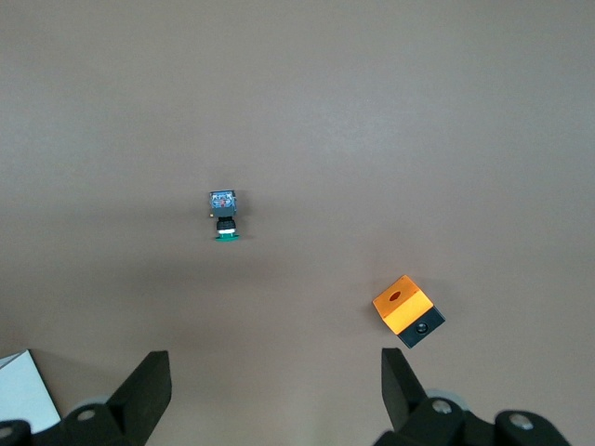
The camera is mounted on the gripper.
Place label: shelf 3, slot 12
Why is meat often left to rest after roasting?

Resting lets the juices settle back through the meat so that it stays moist when cut.

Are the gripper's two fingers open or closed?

Open

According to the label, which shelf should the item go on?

Shelf 3

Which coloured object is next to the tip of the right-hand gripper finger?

The orange and dark block is next to the tip of the right-hand finger.

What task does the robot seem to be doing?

It seems to be reaching for one of the small objects on the flat surface to pick it up.

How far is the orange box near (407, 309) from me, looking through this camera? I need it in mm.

Estimated at 531 millimeters.

